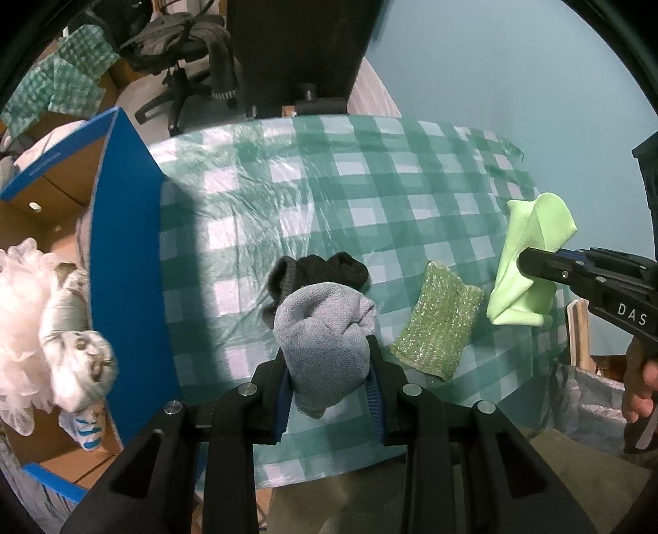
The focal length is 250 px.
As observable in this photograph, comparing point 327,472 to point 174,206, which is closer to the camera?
point 327,472

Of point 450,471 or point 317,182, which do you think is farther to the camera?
point 317,182

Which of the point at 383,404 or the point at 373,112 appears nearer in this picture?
the point at 383,404

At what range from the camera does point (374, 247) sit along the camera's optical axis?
0.242m

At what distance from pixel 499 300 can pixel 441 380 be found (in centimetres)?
11.8

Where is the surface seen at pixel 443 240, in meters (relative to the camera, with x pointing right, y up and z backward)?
(0.130, 0.041, -0.258)

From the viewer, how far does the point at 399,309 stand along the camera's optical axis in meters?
0.235

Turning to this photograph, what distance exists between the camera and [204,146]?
9.08 inches

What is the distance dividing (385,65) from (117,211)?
90.1cm

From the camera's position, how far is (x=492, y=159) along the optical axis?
0.997 feet

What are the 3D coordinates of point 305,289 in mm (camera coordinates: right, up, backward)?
(-9, -5, -109)

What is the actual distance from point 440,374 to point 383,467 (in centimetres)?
11.4

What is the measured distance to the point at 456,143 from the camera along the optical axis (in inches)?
11.57

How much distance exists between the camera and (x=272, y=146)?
0.244m

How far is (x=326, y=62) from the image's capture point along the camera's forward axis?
72.6cm

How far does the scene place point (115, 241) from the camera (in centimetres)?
12.4

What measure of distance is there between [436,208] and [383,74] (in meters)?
0.739

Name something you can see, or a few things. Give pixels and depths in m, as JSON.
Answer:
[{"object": "worktop", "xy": [370, 197], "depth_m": 0.253}, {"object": "blue box", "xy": [123, 246], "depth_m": 0.135}, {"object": "grey sock", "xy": [324, 333], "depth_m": 0.092}]
